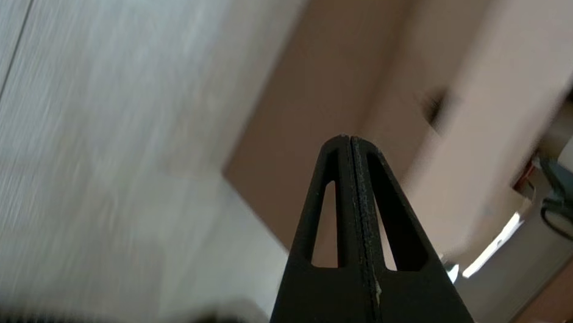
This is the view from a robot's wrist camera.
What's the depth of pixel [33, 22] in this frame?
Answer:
Approximately 19.6 centimetres.
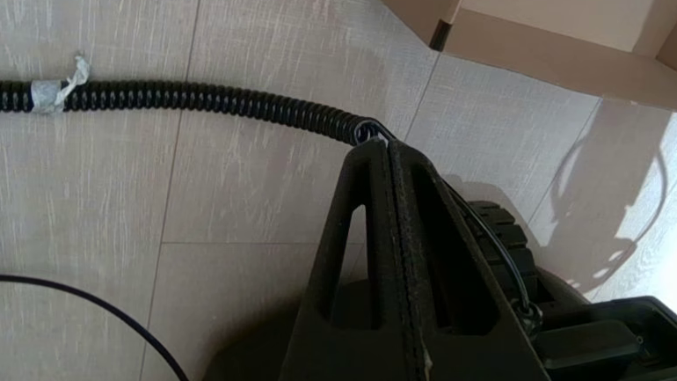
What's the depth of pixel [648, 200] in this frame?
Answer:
Approximately 69.2 centimetres.
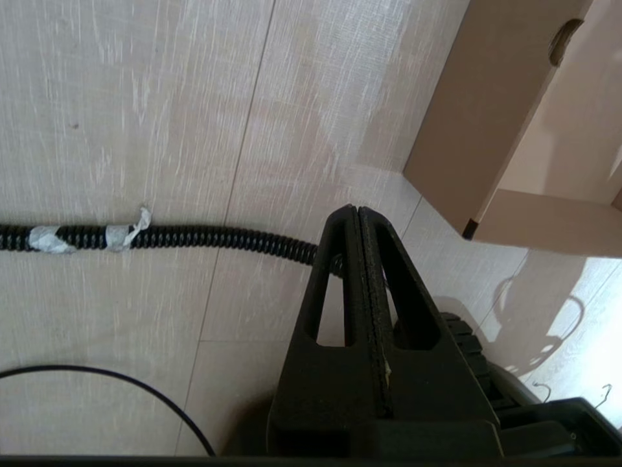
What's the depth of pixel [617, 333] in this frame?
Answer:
Approximately 73.6 centimetres.
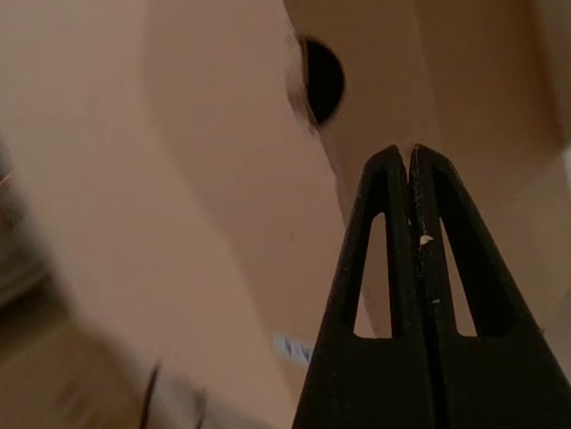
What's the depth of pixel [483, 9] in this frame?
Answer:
Approximately 21.1 centimetres.
